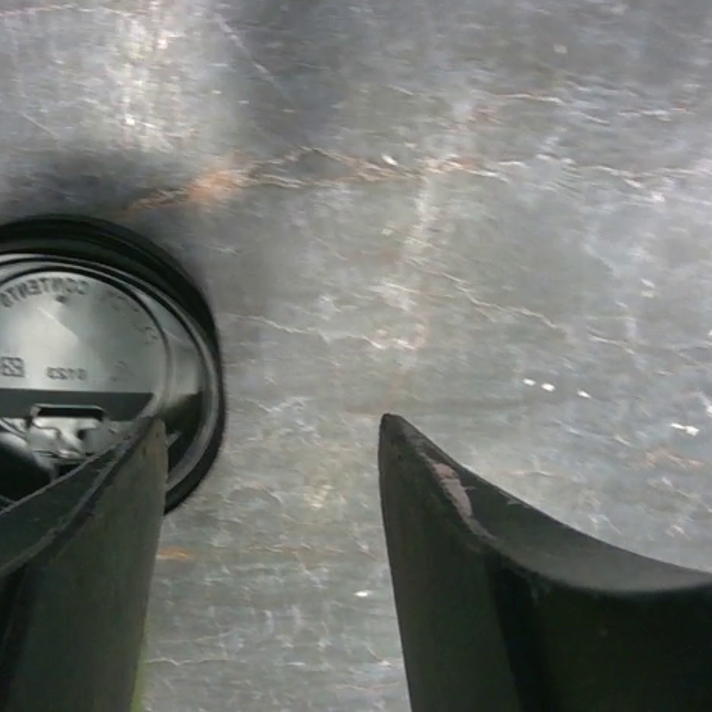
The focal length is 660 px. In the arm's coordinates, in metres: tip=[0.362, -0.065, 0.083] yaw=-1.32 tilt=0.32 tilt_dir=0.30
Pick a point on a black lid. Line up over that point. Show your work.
Black lid: pixel (32, 344)
Spot straight below the gripper: (274, 284)
Error right in the image ≈ -0.067 m
Error up in the image ≈ -0.001 m
Image right, in the arm's axes = (cos(yaw), sin(yaw)) = (cos(-1.32), sin(-1.32)) = (0.248, -0.969)
Image up, in the arm's axes = (-sin(yaw), cos(yaw)) = (0.969, 0.248)
Move = error right * image right + error up * image up = -0.067 * (0.248, -0.969) + (-0.001) * (0.969, 0.248) = (-0.018, 0.065) m
New position = tip + move = (0.362, -0.065) + (-0.018, 0.065) = (0.344, 0.000) m
Distance to move = sqrt((-0.018)^2 + 0.065^2) = 0.067 m
Lined up before the move (within 0.02 m)? 0.067 >= 0.02, so no
